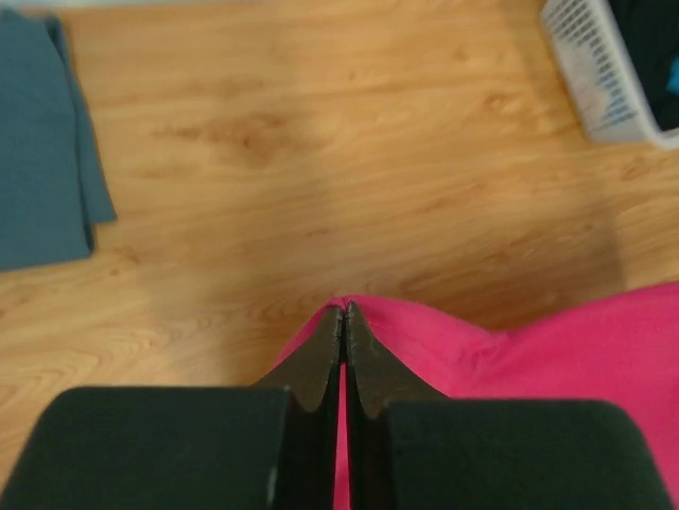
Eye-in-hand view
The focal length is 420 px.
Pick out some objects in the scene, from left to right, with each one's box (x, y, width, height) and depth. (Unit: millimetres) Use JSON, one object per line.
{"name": "blue-gray folded cloth", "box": [0, 11, 116, 260], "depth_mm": 343}
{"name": "white plastic basket", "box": [541, 0, 138, 150], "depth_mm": 479}

